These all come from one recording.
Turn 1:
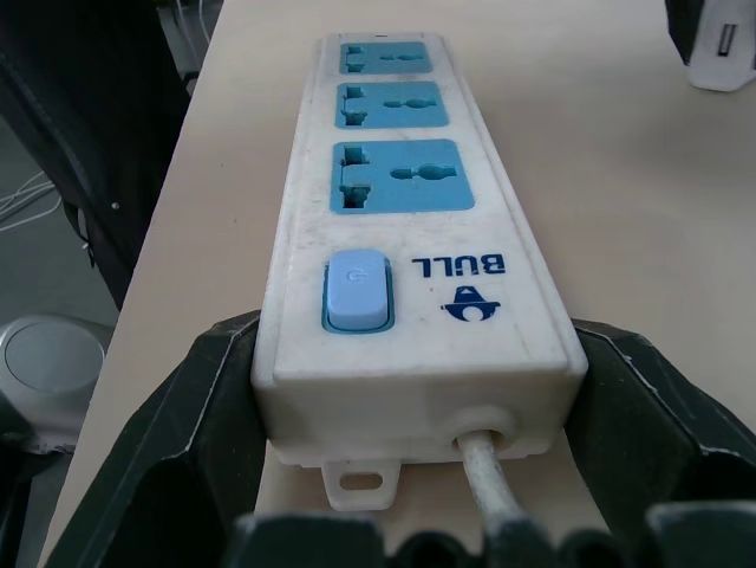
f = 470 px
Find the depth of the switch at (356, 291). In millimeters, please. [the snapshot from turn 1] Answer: Around 81 mm.
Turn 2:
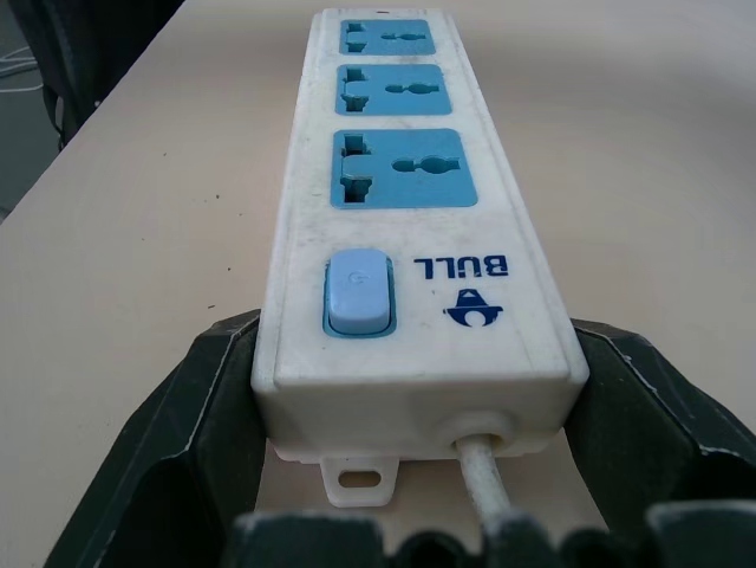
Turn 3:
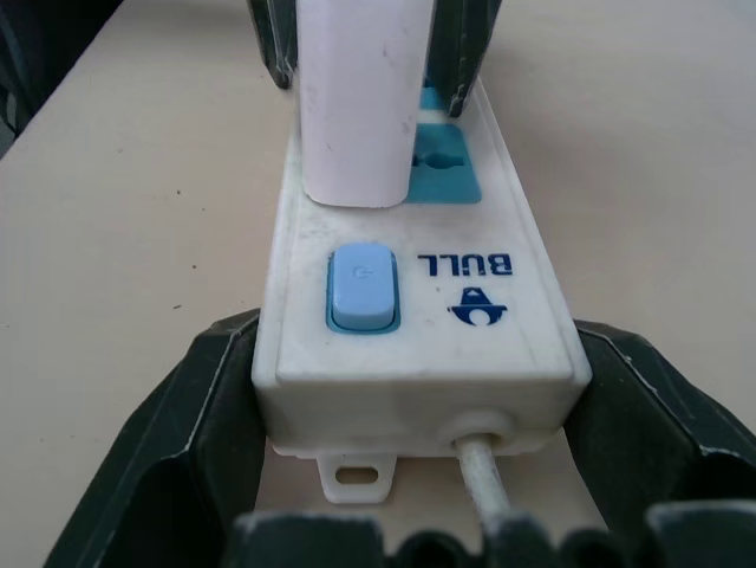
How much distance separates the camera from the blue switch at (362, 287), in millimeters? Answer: Around 80 mm.
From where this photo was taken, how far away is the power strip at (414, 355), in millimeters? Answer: Around 75 mm.
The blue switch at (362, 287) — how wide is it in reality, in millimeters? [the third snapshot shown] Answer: Around 12 mm.
